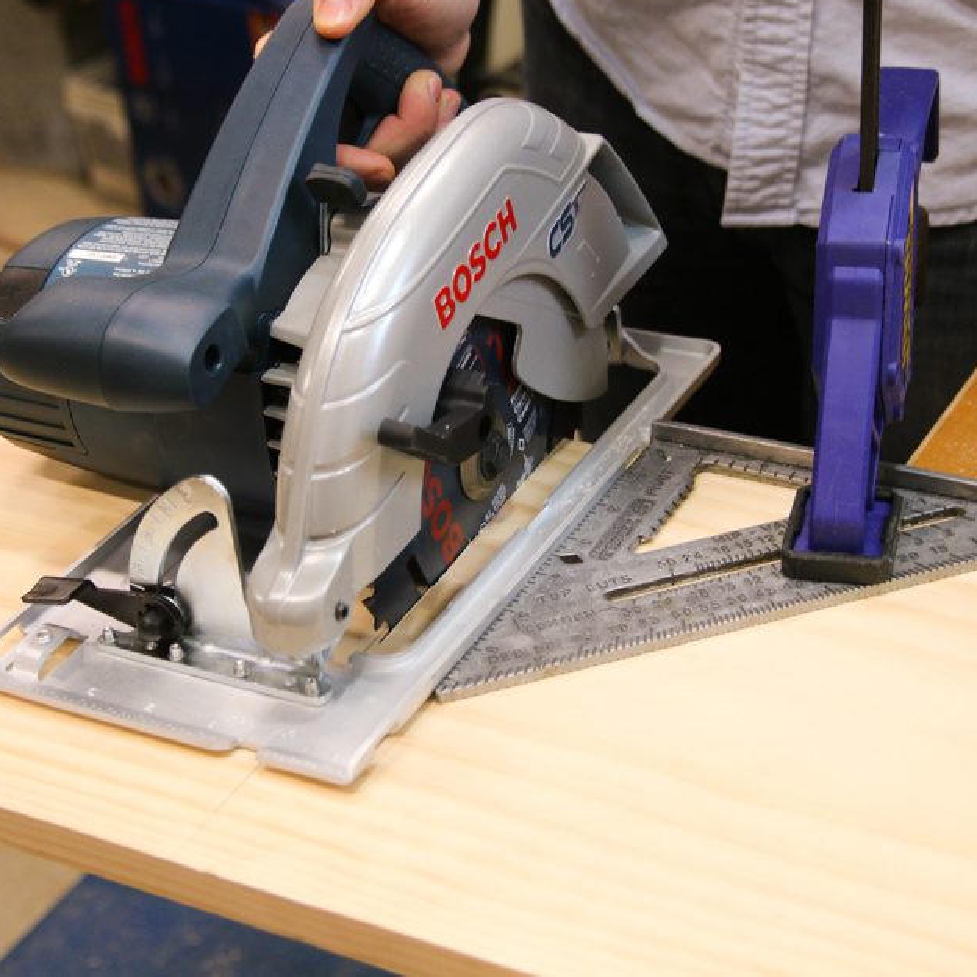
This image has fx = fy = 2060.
the circular saw seen at (310, 399) width (real) (cm):
25.2
